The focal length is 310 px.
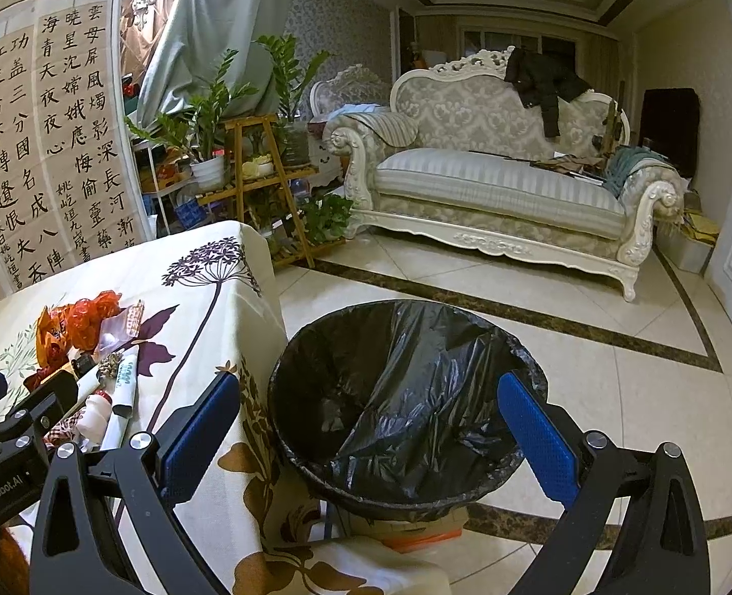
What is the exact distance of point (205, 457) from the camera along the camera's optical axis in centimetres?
7.8

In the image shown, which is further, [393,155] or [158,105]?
[393,155]

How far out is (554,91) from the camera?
4.354ft

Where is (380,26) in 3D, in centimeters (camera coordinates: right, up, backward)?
(18.5, 378.7, -316.6)

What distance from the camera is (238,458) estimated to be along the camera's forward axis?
163 mm

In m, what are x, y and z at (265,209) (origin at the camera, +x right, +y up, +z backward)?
(-0.476, 0.414, -1.388)

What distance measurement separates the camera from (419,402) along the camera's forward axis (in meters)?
0.357

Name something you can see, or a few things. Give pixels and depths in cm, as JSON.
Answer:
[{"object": "dark jacket", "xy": [542, 86], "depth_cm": 133.9}, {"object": "shiny tiled floor", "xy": [623, 391], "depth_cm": 79.7}, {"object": "big cream sofa", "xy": [501, 188], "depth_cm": 123.9}]

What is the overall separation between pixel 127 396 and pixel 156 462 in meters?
0.175

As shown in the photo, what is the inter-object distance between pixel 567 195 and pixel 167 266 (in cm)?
143.1

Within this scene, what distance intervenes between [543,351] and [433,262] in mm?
721

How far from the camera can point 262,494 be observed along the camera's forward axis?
6.41 inches

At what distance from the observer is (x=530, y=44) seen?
3.346m

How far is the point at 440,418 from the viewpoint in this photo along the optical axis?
1.055ft

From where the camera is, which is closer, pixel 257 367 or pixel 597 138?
pixel 257 367

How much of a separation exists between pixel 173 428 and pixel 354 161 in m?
1.646

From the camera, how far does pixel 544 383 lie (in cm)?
26.8

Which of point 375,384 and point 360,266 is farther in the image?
point 360,266
